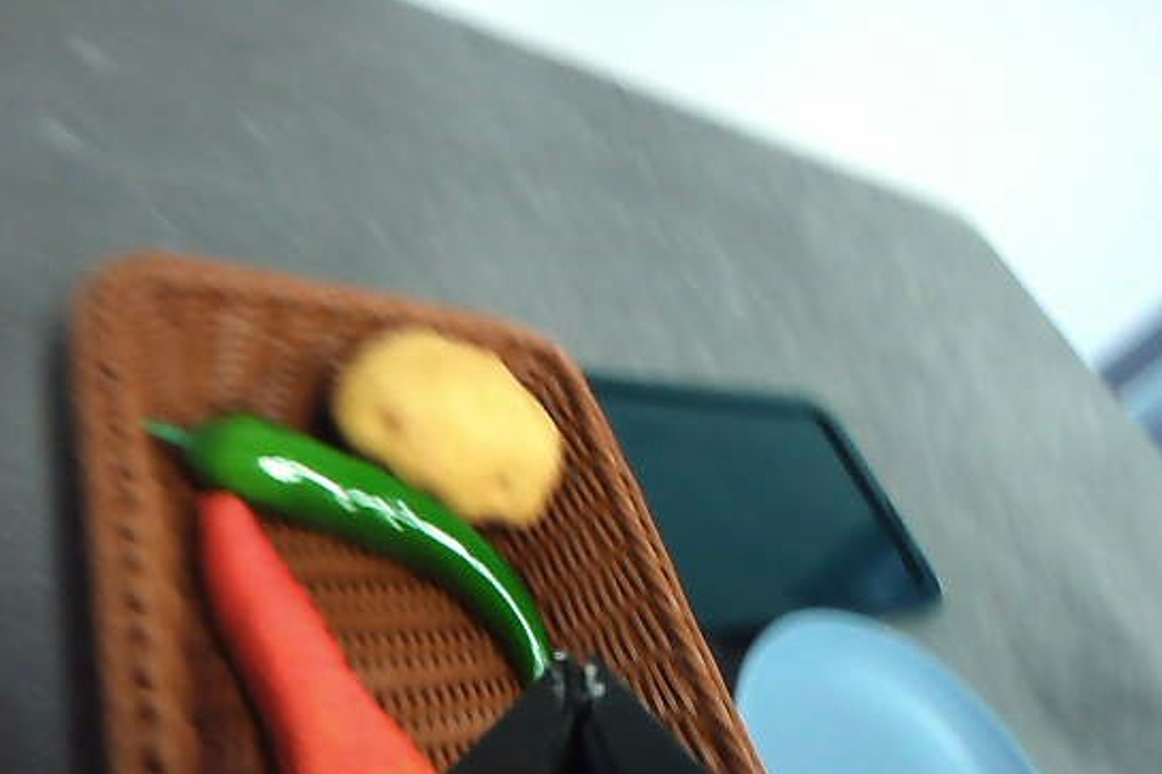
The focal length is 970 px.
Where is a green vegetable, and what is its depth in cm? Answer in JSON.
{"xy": [380, 517], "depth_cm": 33.8}
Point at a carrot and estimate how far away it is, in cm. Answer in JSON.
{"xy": [299, 687], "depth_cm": 28.0}
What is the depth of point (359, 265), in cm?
48.1
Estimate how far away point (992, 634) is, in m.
0.586
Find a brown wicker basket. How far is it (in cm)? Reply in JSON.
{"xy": [116, 623], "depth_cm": 23.9}
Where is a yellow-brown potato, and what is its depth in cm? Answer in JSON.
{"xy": [448, 423], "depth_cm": 34.1}
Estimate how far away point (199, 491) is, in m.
0.331
